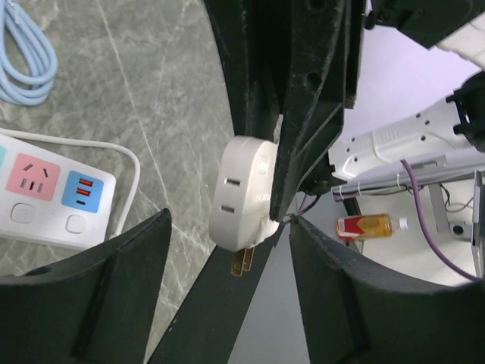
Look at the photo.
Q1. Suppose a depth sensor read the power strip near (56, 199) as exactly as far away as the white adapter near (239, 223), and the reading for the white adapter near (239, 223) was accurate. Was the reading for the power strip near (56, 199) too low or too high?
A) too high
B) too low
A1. B

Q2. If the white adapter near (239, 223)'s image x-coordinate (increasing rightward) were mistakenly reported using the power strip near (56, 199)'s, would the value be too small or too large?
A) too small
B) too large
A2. A

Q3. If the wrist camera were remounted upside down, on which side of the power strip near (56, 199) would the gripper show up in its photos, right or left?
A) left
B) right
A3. A

